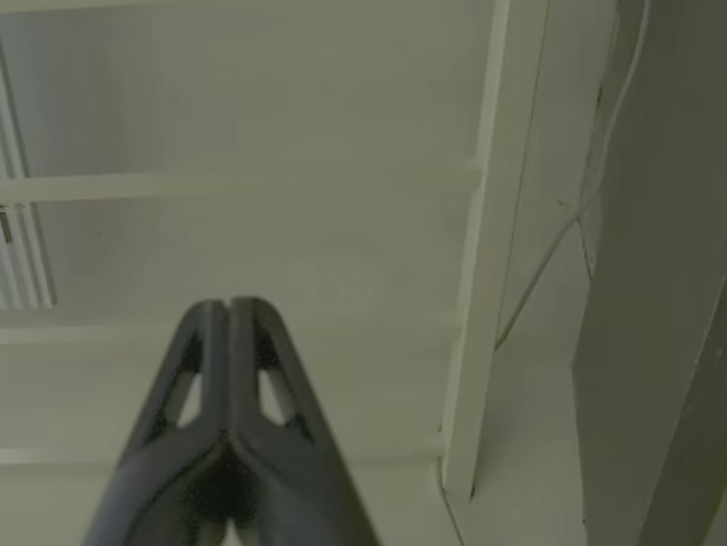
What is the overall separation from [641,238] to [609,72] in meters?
0.211

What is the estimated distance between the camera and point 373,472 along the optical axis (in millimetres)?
1043

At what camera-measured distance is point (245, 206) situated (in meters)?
1.046

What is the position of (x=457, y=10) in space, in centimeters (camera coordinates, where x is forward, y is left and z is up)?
(96.9, -10.8, 31.0)

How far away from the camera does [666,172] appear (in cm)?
85.0

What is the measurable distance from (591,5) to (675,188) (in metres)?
0.267

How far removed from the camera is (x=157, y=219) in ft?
3.427

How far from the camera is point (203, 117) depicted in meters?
1.003

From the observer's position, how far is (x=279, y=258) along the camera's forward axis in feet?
3.589

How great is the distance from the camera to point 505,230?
85.0cm

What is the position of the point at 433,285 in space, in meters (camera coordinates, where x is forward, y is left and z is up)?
(1.142, -0.093, -0.019)

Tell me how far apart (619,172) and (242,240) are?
466 millimetres

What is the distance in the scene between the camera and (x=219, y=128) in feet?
3.326

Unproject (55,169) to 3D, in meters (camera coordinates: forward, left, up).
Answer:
(1.007, 0.410, 0.139)

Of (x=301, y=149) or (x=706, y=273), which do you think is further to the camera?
(x=301, y=149)

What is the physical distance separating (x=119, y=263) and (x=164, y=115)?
8.72 inches

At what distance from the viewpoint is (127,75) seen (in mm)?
957

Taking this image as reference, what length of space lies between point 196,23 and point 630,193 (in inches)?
20.85

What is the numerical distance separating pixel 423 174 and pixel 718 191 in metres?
0.255

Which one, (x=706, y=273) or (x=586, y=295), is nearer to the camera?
(x=706, y=273)
